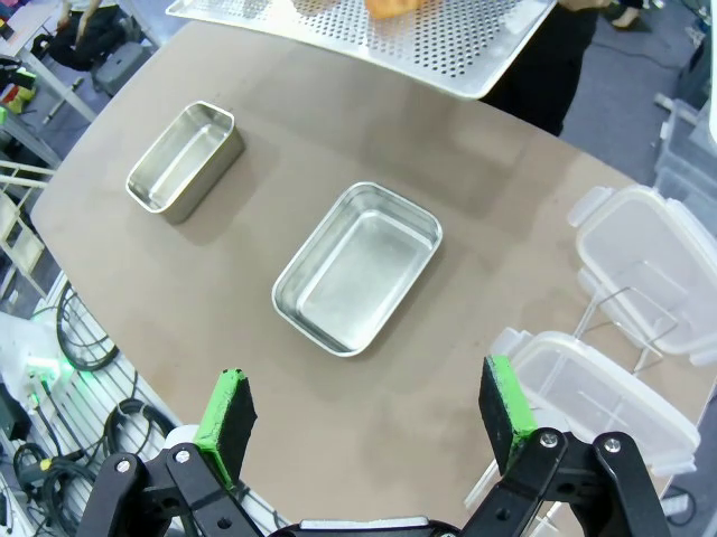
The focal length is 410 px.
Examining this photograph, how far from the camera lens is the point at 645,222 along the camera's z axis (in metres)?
0.302

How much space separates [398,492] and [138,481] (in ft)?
1.265

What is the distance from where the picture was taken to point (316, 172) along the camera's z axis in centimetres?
54.8

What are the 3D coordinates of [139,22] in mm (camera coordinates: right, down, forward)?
(-1215, -1418, 1718)

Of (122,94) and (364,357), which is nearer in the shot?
(364,357)

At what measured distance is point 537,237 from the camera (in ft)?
1.502

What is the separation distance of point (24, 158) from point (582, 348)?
3.041 meters

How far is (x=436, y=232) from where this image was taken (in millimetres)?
465

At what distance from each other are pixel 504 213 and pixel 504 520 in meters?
0.453

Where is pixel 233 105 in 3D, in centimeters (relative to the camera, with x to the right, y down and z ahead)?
(-21.1, -29.2, 62.9)

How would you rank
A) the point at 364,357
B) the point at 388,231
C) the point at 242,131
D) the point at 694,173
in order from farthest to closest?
1. the point at 694,173
2. the point at 242,131
3. the point at 388,231
4. the point at 364,357

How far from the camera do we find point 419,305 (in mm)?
463

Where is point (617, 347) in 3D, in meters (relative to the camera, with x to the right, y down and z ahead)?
(0.298, 0.080, 0.399)

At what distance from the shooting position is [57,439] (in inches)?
25.43

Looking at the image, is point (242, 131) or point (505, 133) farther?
point (242, 131)

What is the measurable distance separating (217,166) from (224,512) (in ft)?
1.813

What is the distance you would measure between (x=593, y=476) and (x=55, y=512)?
3.030 feet

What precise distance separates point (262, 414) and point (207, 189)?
32.6cm

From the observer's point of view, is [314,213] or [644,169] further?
[644,169]

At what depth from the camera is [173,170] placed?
2.005 ft

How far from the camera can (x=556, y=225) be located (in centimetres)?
45.8

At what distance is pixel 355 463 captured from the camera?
0.423 m

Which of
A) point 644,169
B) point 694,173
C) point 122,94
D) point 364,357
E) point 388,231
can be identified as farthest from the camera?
point 644,169
